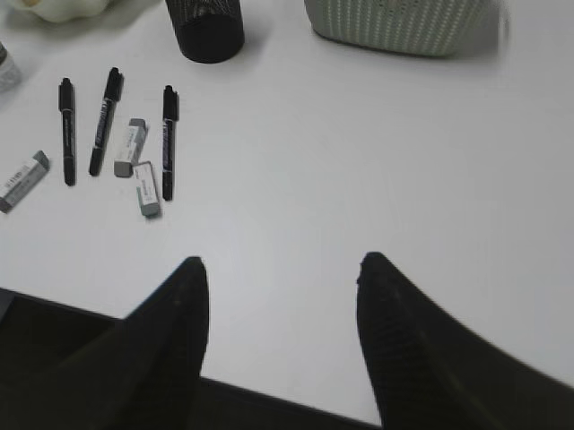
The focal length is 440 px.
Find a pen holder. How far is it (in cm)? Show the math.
Location: (208, 26)
Endpoints: (175, 31), (243, 31)
Apparent size = 243 - 175 = 68 px
True size ≈ 7.2 cm
Depth = focal length * true size / apparent size = 440 * 7.2 / 68 = 46.6 cm
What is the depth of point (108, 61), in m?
0.489
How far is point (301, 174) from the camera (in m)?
0.402
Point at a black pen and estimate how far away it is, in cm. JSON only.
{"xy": [114, 80], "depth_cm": 46.1}
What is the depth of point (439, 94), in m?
0.448
